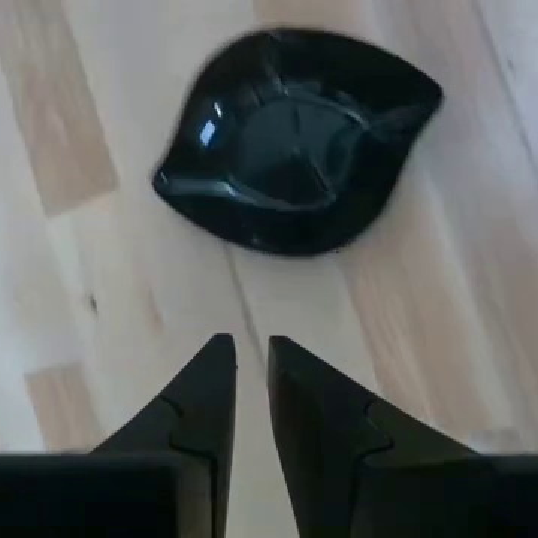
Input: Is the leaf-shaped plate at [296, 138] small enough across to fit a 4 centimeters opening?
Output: no
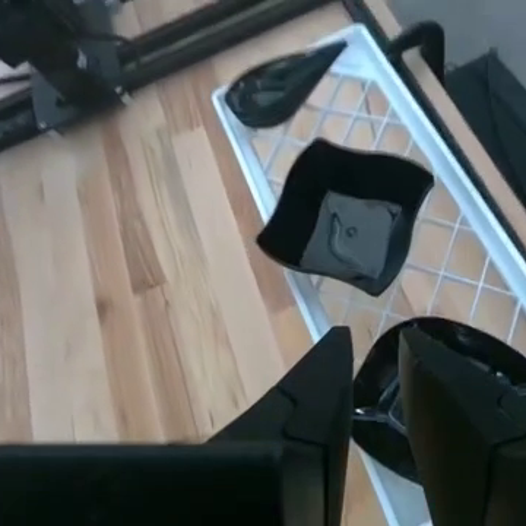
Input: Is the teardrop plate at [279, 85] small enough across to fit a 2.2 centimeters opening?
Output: no
